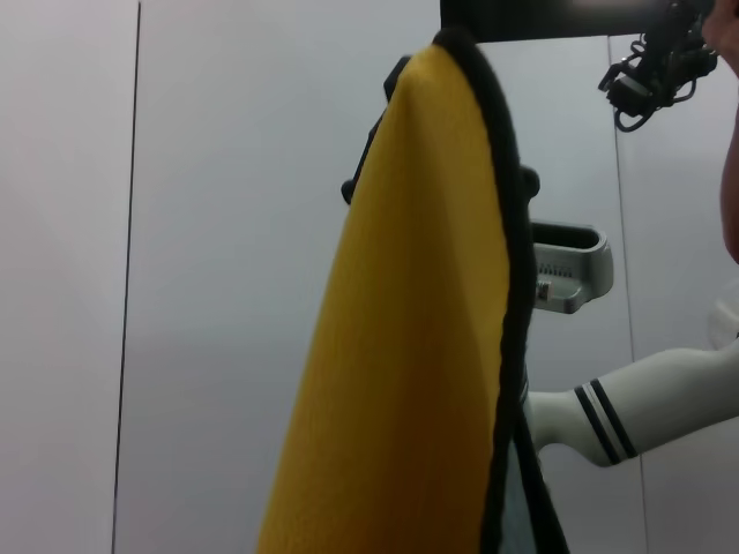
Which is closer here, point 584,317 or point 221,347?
point 221,347

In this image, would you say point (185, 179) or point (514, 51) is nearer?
point (185, 179)

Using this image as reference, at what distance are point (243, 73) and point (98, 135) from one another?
0.197m

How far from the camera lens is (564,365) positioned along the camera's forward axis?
1177 millimetres

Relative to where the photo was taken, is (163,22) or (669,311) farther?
(669,311)

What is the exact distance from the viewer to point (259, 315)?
2.697 feet

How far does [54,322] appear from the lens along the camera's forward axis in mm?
694

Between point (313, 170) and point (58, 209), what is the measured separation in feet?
0.963

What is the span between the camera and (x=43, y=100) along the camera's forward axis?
69.3 centimetres

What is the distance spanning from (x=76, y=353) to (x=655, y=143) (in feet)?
3.261

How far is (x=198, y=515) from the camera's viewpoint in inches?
30.69

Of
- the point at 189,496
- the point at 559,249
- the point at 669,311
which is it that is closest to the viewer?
the point at 559,249

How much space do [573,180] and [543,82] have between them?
19.1 cm

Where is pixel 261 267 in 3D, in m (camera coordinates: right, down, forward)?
(-0.119, -0.015, 0.833)

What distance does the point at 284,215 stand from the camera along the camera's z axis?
846 millimetres

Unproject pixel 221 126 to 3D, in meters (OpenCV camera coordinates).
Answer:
(-0.172, -0.189, 0.864)

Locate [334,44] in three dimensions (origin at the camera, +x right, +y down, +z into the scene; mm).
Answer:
(-35, -298, 893)

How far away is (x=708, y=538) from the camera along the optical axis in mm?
1129

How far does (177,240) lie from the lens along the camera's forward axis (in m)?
0.835

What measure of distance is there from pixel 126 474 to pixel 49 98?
406 millimetres

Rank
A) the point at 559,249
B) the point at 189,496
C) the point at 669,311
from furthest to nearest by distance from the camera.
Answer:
the point at 669,311
the point at 189,496
the point at 559,249

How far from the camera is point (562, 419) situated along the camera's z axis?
21.85 inches

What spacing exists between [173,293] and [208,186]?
0.136 metres
